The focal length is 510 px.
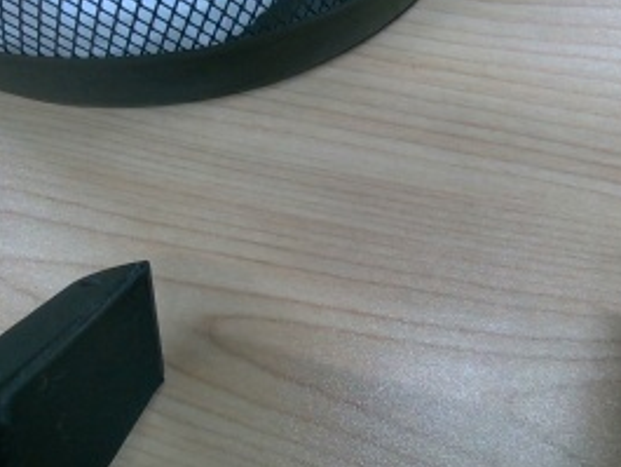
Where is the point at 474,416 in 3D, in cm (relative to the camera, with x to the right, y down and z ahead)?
(3.2, 3.5, 9.4)

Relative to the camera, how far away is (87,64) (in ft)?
0.392

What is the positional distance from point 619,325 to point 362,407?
0.056 metres

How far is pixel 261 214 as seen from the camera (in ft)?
0.393

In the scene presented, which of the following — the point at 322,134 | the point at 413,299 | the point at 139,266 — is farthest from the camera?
the point at 322,134

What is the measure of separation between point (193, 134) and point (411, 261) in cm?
6.4

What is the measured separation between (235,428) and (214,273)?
0.033 meters

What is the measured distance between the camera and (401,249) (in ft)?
0.368

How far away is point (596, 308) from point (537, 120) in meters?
0.050

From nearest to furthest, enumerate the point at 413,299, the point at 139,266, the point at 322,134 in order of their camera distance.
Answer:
1. the point at 139,266
2. the point at 413,299
3. the point at 322,134

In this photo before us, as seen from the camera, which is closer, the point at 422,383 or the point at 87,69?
the point at 422,383

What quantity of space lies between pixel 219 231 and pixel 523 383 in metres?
0.073

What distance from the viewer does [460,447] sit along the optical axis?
92 millimetres

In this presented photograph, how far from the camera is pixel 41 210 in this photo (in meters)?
0.126

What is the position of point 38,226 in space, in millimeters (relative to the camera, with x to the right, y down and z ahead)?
(-62, -2, 124)

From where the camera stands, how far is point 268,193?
0.402 ft

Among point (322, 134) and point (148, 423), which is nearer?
point (148, 423)

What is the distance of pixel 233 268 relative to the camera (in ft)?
0.375

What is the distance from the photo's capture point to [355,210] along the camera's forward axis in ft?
0.387

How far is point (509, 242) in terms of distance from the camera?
110 millimetres

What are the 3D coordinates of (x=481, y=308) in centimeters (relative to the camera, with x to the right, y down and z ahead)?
(3.6, 1.6, 10.4)

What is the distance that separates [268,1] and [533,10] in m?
0.078

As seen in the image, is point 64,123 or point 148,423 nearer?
point 148,423
